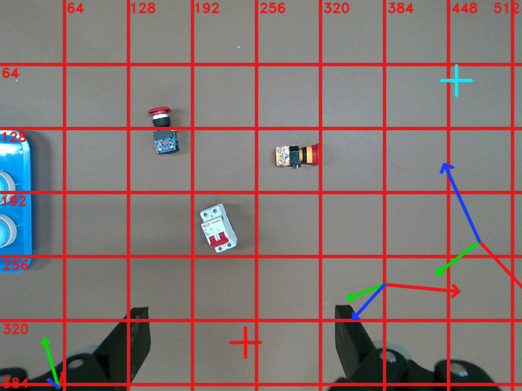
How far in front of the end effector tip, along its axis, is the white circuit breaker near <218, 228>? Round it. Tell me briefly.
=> About 35 cm.
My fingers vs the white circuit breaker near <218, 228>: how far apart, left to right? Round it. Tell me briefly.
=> Looks like 6 cm to the left.
